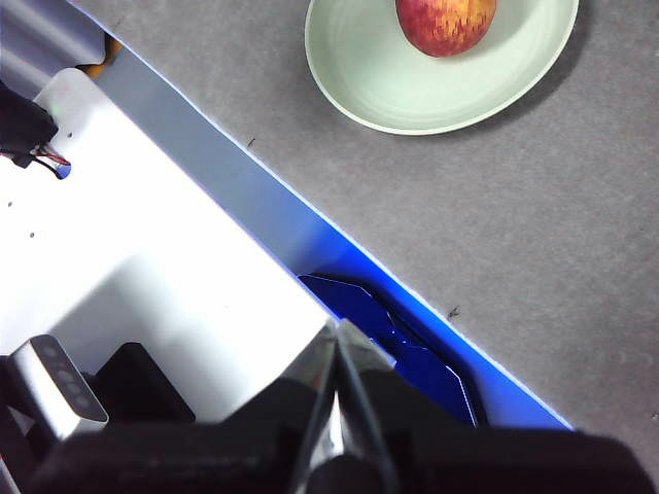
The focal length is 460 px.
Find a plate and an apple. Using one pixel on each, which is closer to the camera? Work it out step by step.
Plate: pixel (391, 82), depth ≈ 36.9 cm
Apple: pixel (445, 23), depth ≈ 31.3 cm
Comparison: 31.3 < 36.9
Closer: apple
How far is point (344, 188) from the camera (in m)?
0.363
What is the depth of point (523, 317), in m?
0.303
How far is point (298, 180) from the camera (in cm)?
37.7
